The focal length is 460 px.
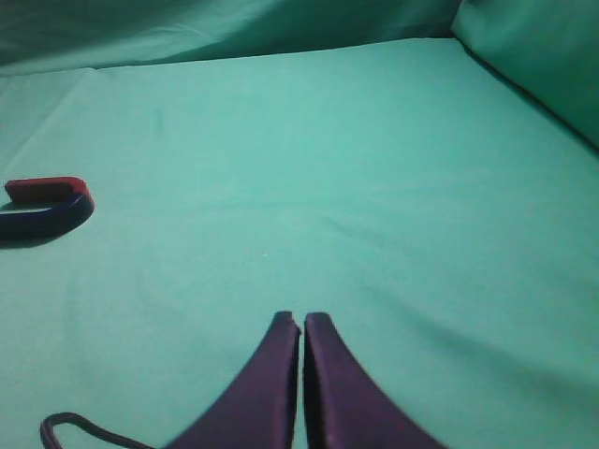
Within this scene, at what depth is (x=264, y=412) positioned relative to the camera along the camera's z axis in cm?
7.2

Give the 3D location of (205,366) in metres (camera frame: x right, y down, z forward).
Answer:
(-0.056, 0.092, 0.269)

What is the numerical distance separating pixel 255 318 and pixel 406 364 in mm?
96

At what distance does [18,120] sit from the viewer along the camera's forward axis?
22.16 inches

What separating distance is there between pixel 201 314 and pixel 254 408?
236 mm

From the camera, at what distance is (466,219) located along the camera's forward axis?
1.139 feet

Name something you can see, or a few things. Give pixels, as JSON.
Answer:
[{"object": "thin dark cable", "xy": [64, 417]}]

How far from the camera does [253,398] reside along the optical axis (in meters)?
0.08

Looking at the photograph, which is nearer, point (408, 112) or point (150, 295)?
point (150, 295)

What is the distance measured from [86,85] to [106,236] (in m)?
0.34

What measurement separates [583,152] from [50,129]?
0.55 meters

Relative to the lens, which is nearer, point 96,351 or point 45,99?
point 96,351

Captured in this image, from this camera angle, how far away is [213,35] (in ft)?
2.18

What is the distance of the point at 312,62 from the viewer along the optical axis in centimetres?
61.8

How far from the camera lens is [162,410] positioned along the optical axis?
0.25m

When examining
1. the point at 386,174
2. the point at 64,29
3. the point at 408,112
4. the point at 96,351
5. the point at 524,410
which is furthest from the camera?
the point at 64,29

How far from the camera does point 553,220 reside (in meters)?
0.34

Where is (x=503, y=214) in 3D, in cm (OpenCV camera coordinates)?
(15.1, 0.5, 34.7)
